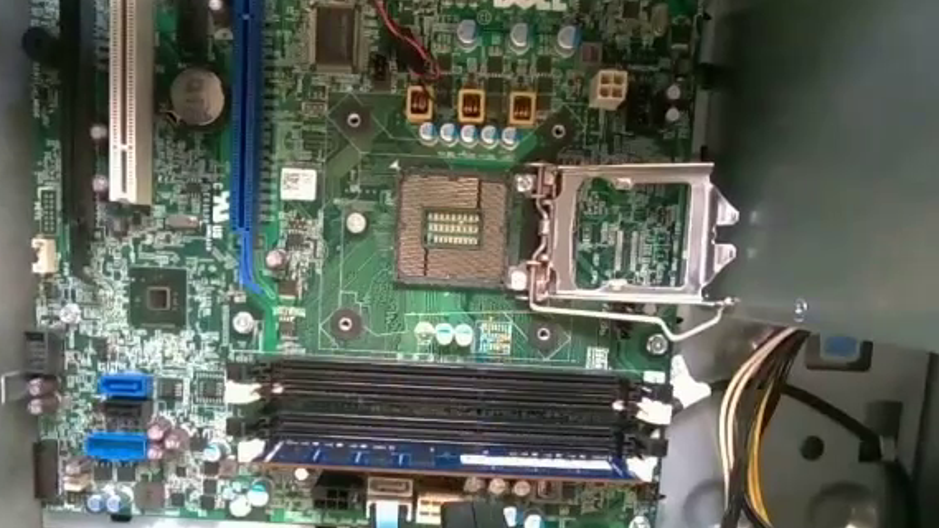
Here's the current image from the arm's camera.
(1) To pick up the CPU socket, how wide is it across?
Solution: Roughly 4.0 cm
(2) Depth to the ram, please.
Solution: Roughly 23.2 cm
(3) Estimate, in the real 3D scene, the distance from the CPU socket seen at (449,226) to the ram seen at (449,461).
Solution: Roughly 8.5 cm
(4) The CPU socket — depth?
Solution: Roughly 24.1 cm
